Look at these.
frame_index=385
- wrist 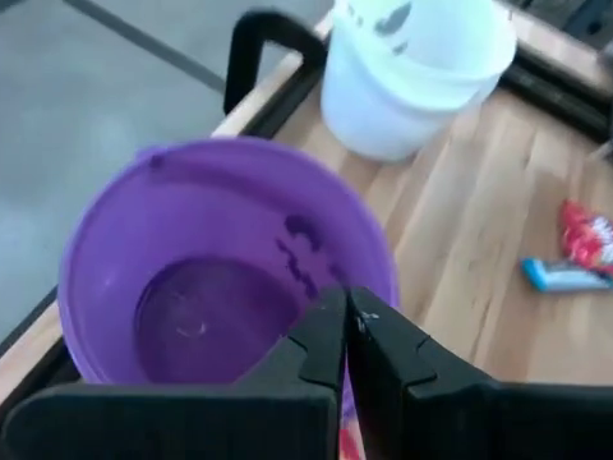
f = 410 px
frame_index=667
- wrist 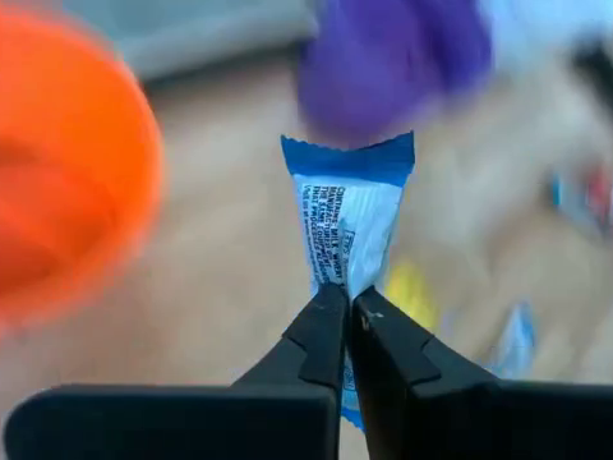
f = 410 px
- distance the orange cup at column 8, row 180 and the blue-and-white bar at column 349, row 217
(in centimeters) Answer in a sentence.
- My estimate is 26.1 cm.
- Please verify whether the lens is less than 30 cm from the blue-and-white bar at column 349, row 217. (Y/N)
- Y.
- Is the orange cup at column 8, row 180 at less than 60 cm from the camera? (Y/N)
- Y.
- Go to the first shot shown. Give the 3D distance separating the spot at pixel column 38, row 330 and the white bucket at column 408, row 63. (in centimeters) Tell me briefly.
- Looks like 29.2 cm.
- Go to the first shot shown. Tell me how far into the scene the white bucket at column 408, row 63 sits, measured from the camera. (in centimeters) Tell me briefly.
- Roughly 28.0 cm from the viewpoint.
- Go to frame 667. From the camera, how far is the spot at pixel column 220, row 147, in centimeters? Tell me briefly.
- 33.8 cm, roughly.
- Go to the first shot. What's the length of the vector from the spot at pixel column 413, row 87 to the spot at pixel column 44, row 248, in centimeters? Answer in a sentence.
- It comes to 114.6 cm.
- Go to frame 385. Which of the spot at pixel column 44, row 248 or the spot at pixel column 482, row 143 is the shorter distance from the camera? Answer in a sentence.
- The closer one is the spot at pixel column 482, row 143.
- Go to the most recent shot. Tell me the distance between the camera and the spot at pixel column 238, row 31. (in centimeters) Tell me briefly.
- About 37.6 cm.
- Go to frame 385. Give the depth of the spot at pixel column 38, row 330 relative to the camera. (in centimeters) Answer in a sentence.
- I'd say 25.1 cm.
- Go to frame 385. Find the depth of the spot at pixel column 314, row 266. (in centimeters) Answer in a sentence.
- That's 26.2 cm.
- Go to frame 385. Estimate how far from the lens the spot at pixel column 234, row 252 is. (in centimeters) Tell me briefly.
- Roughly 28.6 cm from the viewpoint.
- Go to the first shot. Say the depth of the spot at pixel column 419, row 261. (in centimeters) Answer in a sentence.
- It's about 34.5 cm away.
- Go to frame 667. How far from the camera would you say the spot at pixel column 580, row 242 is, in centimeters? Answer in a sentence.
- The spot at pixel column 580, row 242 sits about 46.8 cm away.
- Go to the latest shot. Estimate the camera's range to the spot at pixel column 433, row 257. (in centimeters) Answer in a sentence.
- It's about 38.1 cm away.
